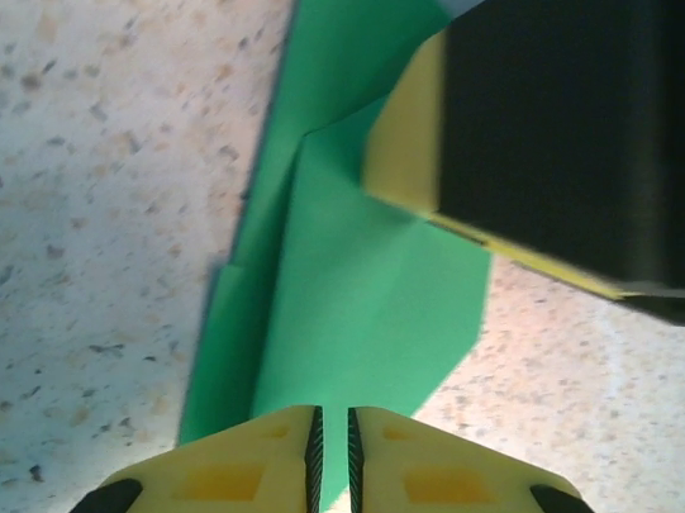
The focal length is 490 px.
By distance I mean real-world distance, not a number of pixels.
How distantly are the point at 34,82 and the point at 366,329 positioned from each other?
0.10 meters

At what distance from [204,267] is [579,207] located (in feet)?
0.26

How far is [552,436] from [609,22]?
16.9 centimetres

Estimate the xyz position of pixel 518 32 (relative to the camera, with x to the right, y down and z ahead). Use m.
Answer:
(0.030, -0.039, 0.085)

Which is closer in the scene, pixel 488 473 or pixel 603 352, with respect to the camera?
pixel 488 473

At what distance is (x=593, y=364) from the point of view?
0.22 m

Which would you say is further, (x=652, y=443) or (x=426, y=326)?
(x=652, y=443)

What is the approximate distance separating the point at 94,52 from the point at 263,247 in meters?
0.06

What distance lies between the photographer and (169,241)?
4.26 inches

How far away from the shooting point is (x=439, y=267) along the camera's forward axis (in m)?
0.15

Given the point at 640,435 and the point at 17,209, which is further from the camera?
the point at 640,435

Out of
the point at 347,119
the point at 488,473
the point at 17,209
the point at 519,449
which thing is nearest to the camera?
the point at 488,473

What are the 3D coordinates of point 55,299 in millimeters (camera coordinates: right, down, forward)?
(-57, 9, 95)

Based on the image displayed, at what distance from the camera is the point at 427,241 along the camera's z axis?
151 mm

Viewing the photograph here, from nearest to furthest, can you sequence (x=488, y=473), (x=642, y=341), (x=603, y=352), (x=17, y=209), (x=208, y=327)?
(x=488, y=473) < (x=17, y=209) < (x=208, y=327) < (x=603, y=352) < (x=642, y=341)

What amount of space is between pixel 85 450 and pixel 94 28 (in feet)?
0.28

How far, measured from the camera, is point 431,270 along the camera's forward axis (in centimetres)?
15.3

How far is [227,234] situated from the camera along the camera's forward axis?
0.12m

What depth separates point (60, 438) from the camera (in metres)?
0.10

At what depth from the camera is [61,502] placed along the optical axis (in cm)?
9.7

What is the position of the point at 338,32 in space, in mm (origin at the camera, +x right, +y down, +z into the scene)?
(-1, -61, 132)

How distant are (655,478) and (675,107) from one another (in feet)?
0.81

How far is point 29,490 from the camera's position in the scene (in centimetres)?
9.4
